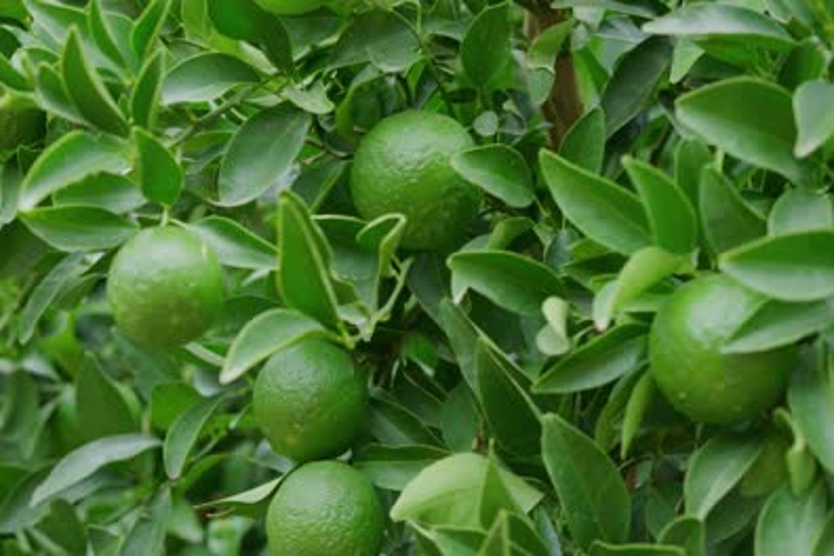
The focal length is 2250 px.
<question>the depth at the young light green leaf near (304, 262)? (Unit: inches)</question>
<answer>30.2</answer>
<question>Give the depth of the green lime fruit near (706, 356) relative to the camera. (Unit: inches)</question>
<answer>28.8</answer>
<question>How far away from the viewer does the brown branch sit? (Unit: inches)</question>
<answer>38.1</answer>
